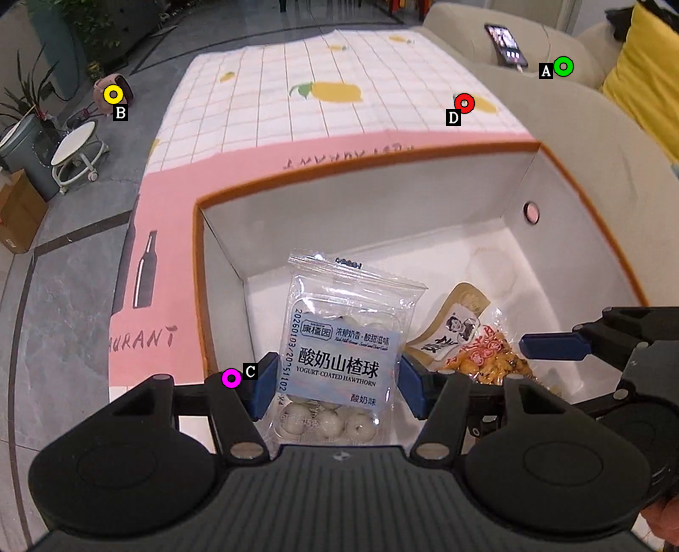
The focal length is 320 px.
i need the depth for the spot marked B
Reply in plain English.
The camera sees the spot marked B at a depth of 113.1cm.
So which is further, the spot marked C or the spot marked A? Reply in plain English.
From the camera's viewpoint, the farther of the spot marked C and the spot marked A is the spot marked A.
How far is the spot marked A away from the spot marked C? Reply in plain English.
The distance from the spot marked A to the spot marked C is 106.5cm.
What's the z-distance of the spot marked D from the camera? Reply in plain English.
The spot marked D appears at a camera distance of 44.1cm.
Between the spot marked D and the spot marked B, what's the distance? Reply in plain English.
As the crow flies, the spot marked D to the spot marked B is 174.3cm.
